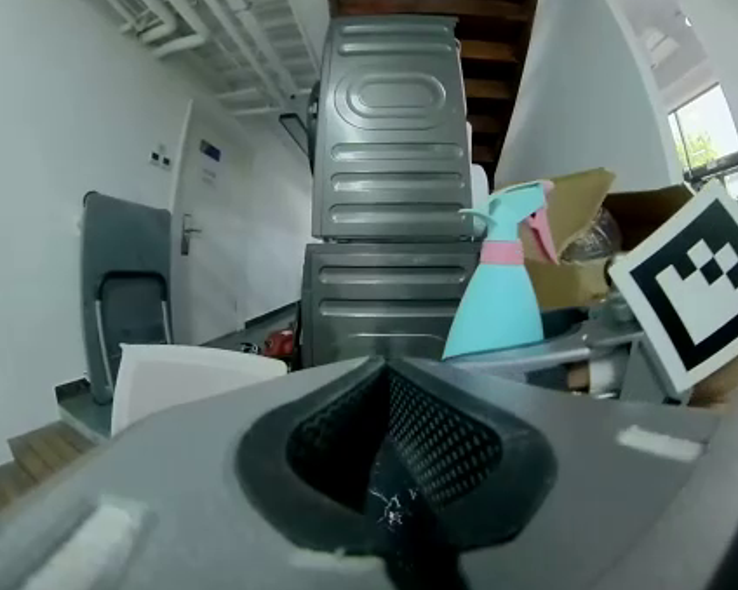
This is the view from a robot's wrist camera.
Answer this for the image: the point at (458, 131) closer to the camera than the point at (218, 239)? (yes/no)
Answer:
Yes.
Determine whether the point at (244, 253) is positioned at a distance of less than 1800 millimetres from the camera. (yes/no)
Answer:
No.
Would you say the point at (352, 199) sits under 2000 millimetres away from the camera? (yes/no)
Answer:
Yes.
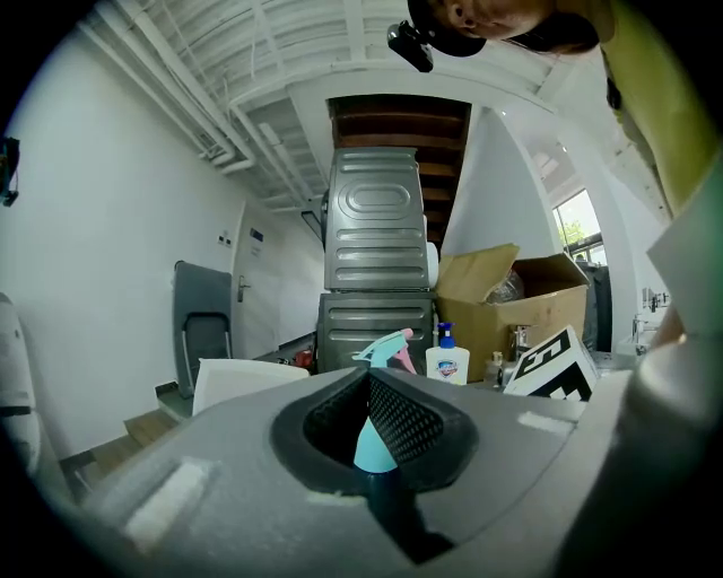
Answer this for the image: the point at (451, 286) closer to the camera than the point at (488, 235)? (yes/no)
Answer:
Yes.
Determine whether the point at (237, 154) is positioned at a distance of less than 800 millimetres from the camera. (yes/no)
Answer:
No.
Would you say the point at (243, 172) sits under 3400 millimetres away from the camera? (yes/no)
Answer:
Yes.
